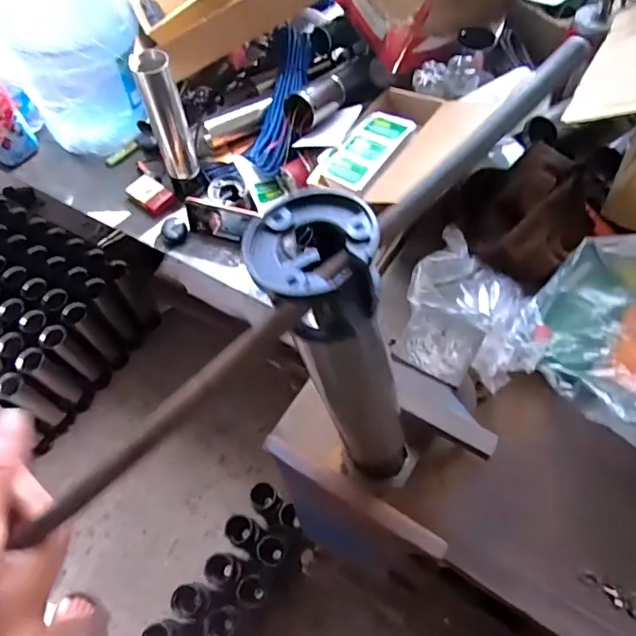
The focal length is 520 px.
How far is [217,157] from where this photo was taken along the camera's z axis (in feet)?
3.636

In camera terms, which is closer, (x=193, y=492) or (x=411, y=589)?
(x=411, y=589)

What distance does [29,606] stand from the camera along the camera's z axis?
0.305 m

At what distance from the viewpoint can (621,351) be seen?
69.8 cm

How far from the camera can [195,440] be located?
142.7 cm

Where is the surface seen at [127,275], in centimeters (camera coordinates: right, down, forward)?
(-52.8, -11.8, 143.6)

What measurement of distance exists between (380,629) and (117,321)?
106.1 centimetres

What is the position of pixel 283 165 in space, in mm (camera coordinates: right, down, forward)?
(-70, -311, 1054)

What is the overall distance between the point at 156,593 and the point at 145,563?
0.258 ft

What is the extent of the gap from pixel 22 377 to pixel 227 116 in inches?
32.30

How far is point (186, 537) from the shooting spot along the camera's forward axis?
136.9 centimetres

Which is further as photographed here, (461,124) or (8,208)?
(8,208)

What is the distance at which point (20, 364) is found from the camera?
1310 millimetres

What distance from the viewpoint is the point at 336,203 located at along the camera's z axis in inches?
11.82

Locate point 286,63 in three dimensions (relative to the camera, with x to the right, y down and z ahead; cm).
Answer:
(-6.5, -53.4, 108.9)

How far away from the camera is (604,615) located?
24.47 inches

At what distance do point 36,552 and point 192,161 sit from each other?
885mm

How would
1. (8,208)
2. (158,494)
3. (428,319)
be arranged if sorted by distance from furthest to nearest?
(8,208) > (158,494) > (428,319)

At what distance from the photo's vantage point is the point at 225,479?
1.454 metres

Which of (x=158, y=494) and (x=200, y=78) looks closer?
(x=200, y=78)

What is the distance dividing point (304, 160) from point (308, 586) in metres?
0.963

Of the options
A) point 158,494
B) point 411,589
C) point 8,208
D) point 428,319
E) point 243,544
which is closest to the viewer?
point 428,319

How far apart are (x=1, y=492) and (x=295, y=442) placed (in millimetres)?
495
